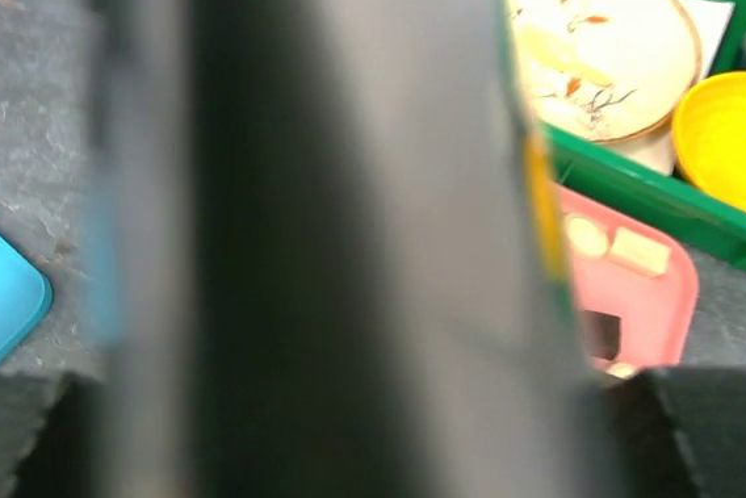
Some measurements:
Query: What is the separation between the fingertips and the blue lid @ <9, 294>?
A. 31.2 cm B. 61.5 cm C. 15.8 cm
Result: A
